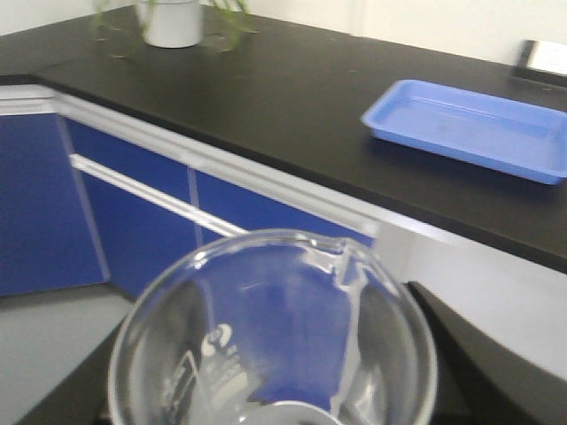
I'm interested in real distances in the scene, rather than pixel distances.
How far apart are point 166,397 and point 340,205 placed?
0.594 m

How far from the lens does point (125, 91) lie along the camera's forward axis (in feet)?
2.916

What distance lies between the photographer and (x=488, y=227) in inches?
22.26

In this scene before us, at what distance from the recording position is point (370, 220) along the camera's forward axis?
0.667 meters

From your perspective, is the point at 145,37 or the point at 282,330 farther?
the point at 145,37

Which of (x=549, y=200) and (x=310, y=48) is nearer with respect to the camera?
(x=549, y=200)

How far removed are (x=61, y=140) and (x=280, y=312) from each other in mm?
1087

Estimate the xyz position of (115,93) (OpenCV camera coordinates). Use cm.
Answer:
(-33.6, -20.8, 88.2)

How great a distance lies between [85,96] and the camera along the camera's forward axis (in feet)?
2.920

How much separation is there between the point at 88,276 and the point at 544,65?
4.375 feet

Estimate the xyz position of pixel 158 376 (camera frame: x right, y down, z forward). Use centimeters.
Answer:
(-2.8, 4.0, 9.7)

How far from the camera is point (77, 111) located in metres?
0.969

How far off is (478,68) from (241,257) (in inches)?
43.85

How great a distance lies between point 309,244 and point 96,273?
1344mm

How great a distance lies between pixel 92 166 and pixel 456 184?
2.719 feet

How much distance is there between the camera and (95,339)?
1.279m

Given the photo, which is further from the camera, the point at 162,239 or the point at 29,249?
the point at 29,249

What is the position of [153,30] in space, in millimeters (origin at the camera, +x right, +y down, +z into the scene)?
(-321, -414, 1092)

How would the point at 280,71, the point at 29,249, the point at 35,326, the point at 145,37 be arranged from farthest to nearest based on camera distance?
the point at 35,326
the point at 29,249
the point at 145,37
the point at 280,71

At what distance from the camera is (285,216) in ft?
2.539

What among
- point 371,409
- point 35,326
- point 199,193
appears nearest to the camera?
point 371,409

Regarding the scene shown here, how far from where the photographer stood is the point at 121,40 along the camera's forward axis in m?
1.155

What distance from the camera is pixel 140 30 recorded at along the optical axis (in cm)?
122.9
